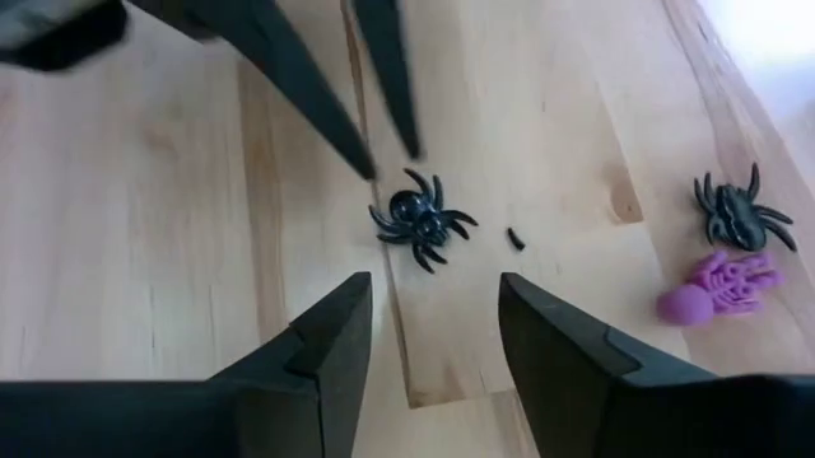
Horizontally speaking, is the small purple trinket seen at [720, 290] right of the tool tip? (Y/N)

Y.

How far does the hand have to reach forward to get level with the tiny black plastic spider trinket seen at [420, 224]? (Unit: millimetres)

33 millimetres.

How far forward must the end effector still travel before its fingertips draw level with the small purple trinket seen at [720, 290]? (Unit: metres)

0.010 metres.

